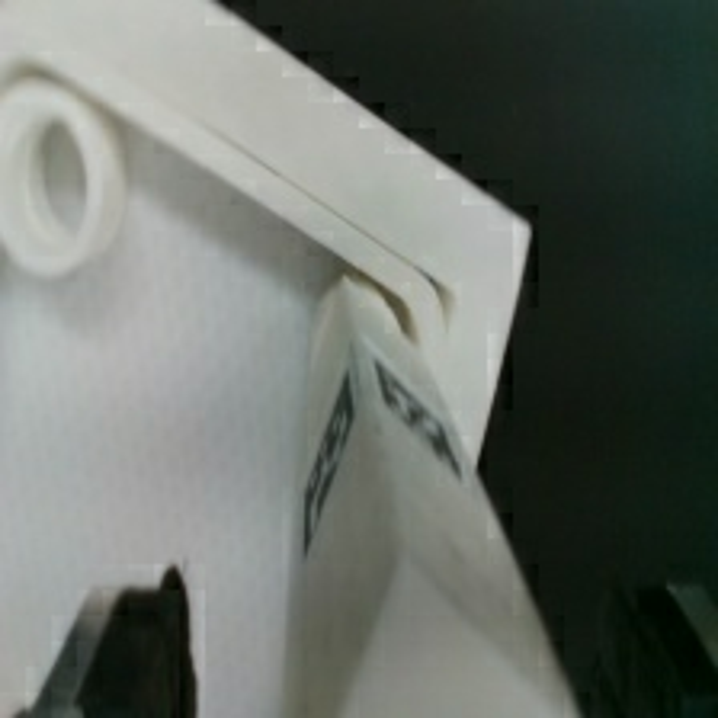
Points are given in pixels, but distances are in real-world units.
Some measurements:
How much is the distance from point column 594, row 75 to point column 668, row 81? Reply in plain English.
Around 31 millimetres.
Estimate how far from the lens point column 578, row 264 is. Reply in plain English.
It's roughly 202 millimetres from the lens.
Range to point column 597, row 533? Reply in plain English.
It's 217 millimetres away.
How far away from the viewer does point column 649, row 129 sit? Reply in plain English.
199 millimetres from the camera.
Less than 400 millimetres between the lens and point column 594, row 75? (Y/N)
Y.
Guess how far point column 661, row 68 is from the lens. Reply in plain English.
The depth is 196 millimetres.
